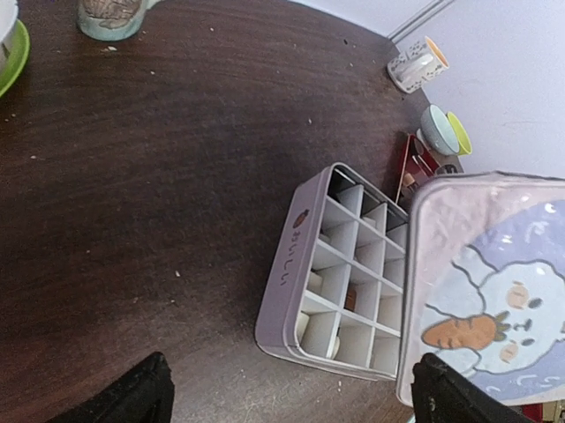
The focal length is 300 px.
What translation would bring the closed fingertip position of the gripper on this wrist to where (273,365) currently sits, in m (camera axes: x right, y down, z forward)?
(-0.016, 0.073, 0.143)

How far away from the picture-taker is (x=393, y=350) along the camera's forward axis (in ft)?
0.865

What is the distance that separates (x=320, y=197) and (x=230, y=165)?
0.297ft

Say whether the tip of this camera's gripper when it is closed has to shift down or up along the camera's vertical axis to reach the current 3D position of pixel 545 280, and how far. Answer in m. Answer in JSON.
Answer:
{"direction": "up", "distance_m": 0.020}

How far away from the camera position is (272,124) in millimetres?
325

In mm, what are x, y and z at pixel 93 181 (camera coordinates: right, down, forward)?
(-153, -29, 195)

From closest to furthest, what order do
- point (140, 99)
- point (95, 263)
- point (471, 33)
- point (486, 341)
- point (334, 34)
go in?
point (486, 341), point (95, 263), point (140, 99), point (334, 34), point (471, 33)

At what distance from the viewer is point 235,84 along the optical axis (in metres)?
0.312

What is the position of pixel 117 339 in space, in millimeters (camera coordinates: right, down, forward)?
(-121, 84, 174)

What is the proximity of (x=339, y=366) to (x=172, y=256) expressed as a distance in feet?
0.518

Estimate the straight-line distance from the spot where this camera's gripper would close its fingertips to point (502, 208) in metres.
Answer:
0.121

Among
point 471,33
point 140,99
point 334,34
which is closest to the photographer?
point 140,99

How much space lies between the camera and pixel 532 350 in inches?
5.27

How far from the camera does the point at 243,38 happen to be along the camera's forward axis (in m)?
0.349

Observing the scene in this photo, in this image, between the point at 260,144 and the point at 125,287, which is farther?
the point at 260,144

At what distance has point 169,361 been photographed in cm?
18.9

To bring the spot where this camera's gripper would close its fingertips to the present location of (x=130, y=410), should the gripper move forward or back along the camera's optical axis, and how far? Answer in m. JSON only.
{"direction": "back", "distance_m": 0.030}

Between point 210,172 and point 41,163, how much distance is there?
0.150 m

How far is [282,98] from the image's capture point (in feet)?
1.148

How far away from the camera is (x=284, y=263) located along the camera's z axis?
0.253m

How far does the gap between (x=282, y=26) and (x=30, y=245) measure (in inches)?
17.92

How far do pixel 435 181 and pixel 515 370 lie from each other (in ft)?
0.477

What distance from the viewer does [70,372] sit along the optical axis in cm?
14.5

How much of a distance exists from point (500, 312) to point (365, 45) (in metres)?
0.633

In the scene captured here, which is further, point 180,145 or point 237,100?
point 237,100

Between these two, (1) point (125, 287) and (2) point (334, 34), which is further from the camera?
(2) point (334, 34)

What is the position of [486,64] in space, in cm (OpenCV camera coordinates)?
(52.3, -41.3, 59.7)
